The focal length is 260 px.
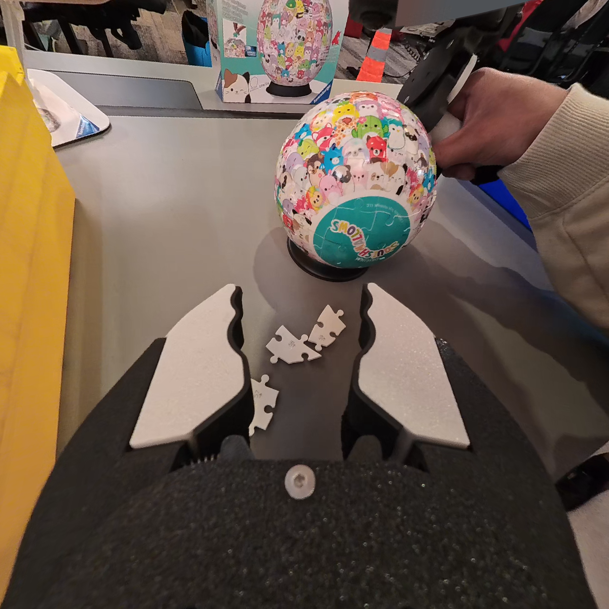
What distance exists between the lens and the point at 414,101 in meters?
0.212

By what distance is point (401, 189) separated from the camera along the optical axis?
0.510 feet

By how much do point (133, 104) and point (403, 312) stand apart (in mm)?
454

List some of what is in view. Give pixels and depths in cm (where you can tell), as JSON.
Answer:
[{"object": "white plastic bag", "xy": [66, 112], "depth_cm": 29.3}, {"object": "yellow bin", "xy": [26, 263], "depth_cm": 14.2}, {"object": "grey table", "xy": [158, 204], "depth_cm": 26.0}, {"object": "black stand", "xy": [326, 270]}, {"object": "orange cone", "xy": [375, 56], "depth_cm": 151.7}, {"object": "colourful puzzle ball", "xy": [356, 171], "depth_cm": 14.9}]

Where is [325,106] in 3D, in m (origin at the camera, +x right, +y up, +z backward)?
(0.013, 0.125, -0.162)

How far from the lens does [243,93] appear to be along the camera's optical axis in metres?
0.397

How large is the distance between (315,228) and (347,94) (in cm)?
8.8

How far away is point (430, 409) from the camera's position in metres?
0.066

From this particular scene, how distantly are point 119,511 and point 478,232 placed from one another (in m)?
0.421

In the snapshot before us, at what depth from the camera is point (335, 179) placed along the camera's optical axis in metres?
0.153

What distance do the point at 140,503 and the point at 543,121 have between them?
31.7 centimetres

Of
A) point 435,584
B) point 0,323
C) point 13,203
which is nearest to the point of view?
point 435,584

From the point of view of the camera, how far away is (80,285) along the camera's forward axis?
0.199 meters

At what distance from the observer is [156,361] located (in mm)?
80

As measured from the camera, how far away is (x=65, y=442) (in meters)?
0.147

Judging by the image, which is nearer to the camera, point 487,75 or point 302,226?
point 302,226

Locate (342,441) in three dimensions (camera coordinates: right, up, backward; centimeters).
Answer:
(2.6, -9.4, -17.6)

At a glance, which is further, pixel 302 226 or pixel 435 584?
pixel 302 226
